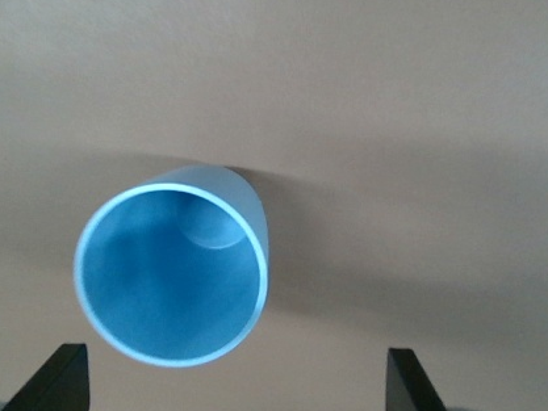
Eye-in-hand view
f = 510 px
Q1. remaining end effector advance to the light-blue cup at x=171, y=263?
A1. 11.6 cm.

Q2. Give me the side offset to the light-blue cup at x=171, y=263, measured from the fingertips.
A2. Left 4.5 cm.

